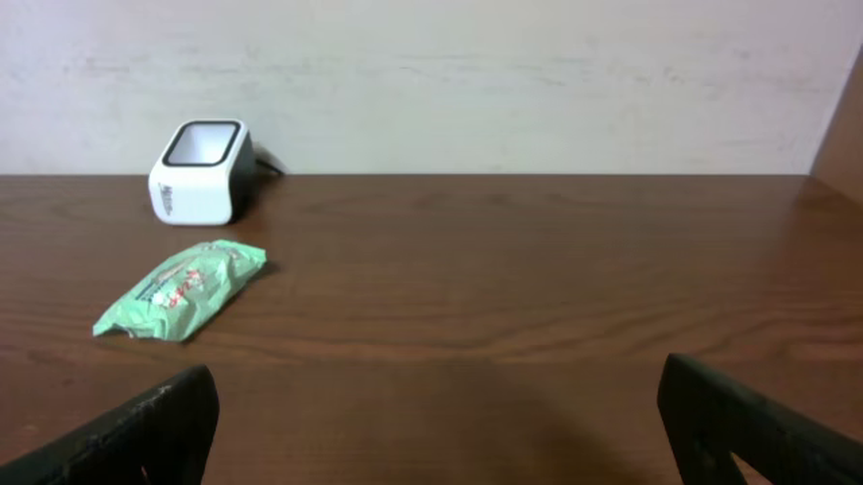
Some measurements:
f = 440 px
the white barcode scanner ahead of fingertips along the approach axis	37 cm
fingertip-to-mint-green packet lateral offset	19 cm to the left
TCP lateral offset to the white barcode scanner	24 cm to the left
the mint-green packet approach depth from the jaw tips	20 cm
